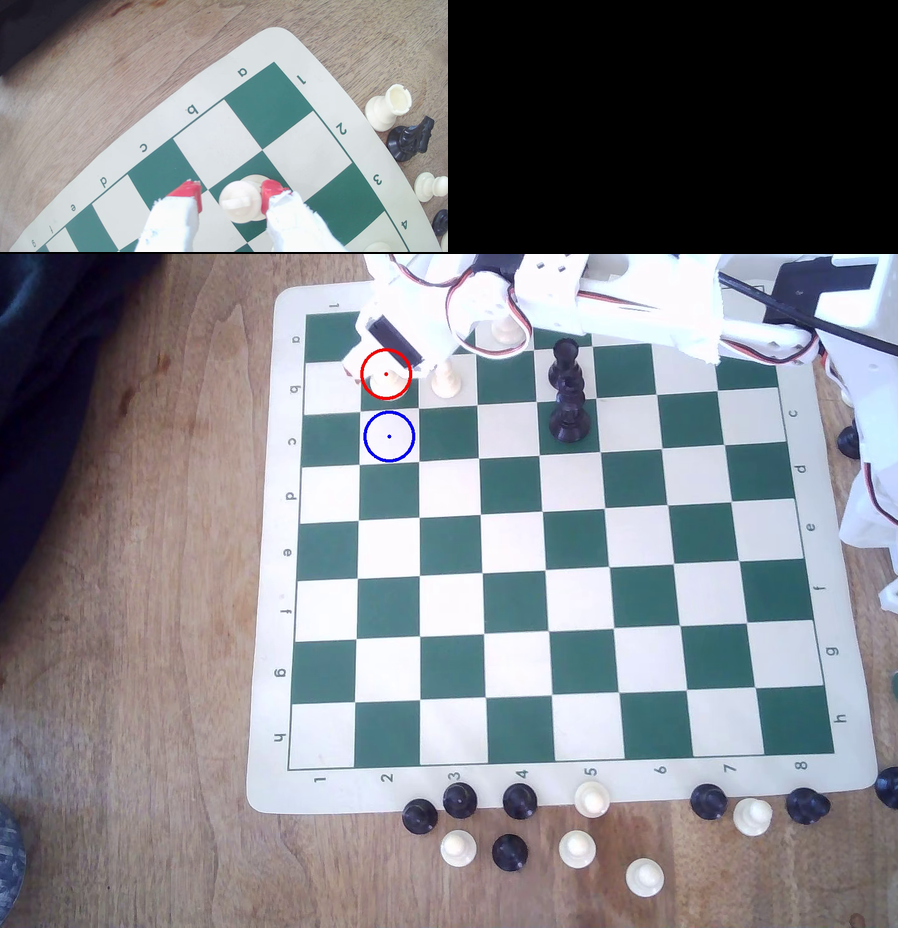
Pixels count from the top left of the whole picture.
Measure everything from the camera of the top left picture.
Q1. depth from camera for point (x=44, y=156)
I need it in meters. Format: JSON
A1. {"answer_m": 0.180}

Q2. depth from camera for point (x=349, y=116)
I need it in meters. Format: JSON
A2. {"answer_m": 0.154}

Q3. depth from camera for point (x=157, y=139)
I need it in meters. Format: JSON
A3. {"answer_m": 0.167}

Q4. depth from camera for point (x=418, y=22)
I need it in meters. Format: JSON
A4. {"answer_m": 0.160}

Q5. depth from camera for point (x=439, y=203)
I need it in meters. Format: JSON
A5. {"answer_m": 0.136}

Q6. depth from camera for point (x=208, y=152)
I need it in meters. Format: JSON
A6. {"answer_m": 0.162}

